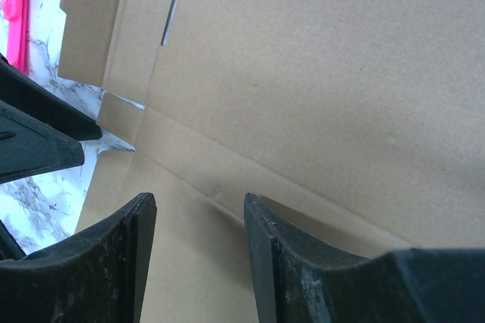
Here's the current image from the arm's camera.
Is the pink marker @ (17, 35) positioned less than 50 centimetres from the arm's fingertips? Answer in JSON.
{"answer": true}
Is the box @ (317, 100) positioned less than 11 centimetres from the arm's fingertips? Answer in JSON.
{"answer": true}
